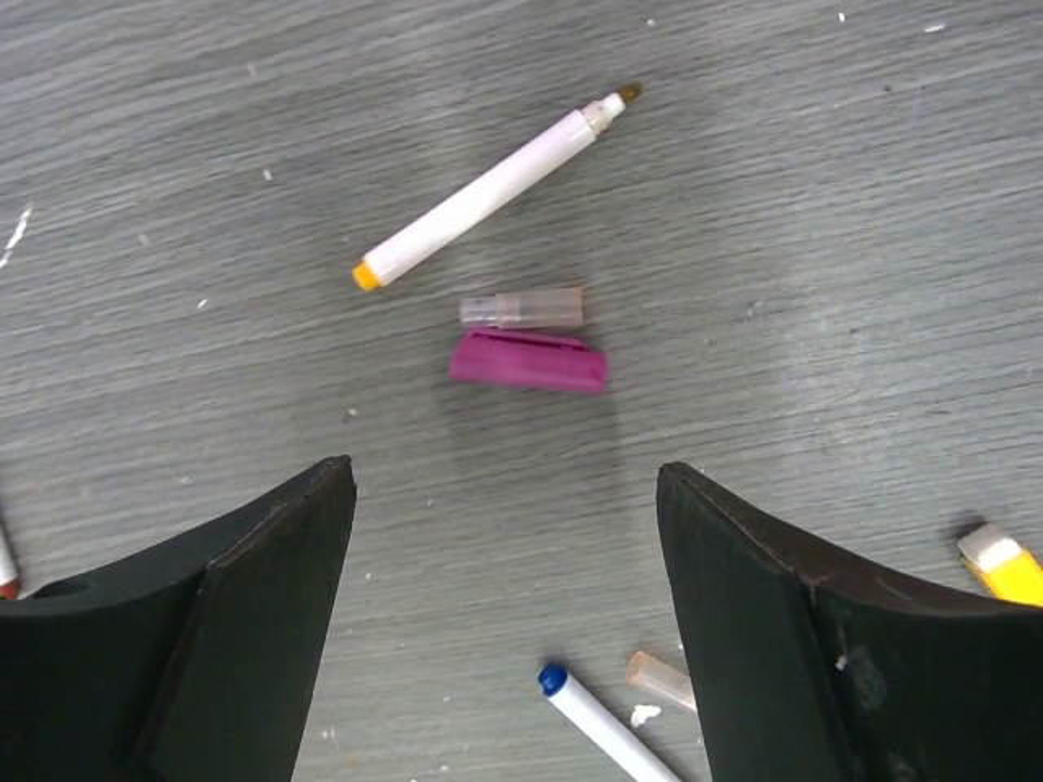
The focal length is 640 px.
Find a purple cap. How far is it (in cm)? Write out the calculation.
Position in the image: (501, 357)
Endpoints: (455, 352), (607, 367)
Size in pixels = sqrt((607 - 455)**2 + (367 - 352)**2) = 153 px
Physical size ~ 4.1 cm
Depth = focal length * physical size / size in pixels = 640 * 4.1 / 153 = 17.2 cm
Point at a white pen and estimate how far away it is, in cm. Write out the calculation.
Position in the image: (580, 126)
Endpoints: (357, 283), (641, 86)
Size in pixels = sqrt((641 - 357)**2 + (283 - 86)**2) = 346 px
Physical size ~ 8.8 cm
Depth = focal length * physical size / size in pixels = 640 * 8.8 / 346 = 16.3 cm
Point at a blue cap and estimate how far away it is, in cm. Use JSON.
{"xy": [551, 676], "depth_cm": 19.5}
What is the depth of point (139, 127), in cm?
17.7
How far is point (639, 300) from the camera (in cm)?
17.3
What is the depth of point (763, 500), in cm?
18.2
